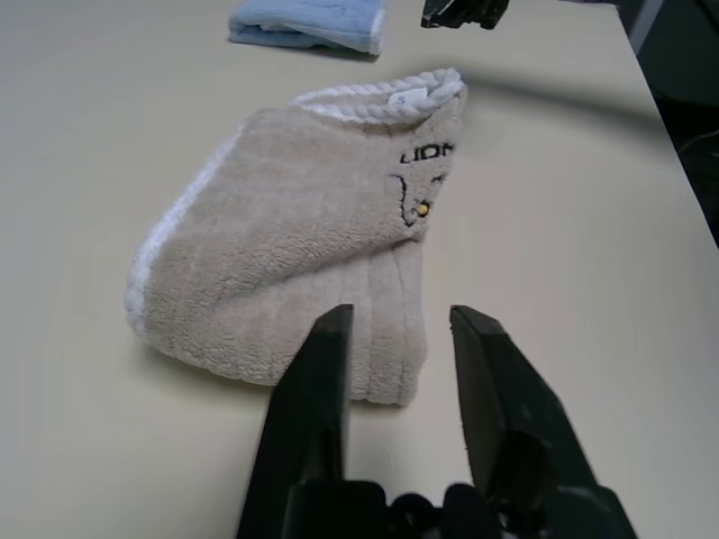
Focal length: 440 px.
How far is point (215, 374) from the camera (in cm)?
19.1
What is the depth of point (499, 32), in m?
0.500
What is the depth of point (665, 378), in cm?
20.1
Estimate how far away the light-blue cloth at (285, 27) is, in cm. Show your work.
True size ≈ 15.7 cm
Endpoints: (229, 27), (381, 27)
Size in pixels = 381 - 229 = 152 px
Depth = focal length · true size / size in pixels = 440 · 15.7 / 152 = 45.4 cm
